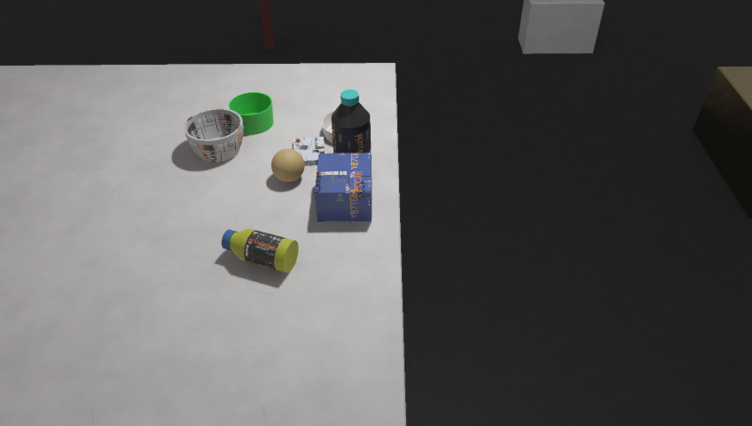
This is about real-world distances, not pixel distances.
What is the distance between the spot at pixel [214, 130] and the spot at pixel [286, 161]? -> Roughly 21.2 centimeters
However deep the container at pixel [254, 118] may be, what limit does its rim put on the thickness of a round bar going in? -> Roughly 7.7 centimeters
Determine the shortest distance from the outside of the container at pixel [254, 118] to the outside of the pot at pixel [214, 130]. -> Roughly 0.8 centimeters
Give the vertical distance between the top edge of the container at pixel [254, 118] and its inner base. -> Roughly 4.3 centimeters
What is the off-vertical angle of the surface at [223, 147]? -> Roughly 10°
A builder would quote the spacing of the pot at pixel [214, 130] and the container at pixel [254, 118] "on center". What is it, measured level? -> Roughly 10.0 centimeters
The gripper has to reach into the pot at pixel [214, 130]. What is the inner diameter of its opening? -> Roughly 9.5 centimeters
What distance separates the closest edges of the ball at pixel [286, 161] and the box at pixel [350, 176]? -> Roughly 2.9 centimeters
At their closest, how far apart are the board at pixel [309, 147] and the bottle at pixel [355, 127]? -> Roughly 1.7 centimeters
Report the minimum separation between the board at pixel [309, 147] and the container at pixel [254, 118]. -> Roughly 6.8 centimeters
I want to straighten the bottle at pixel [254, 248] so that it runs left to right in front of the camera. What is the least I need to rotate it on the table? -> Roughly 20°
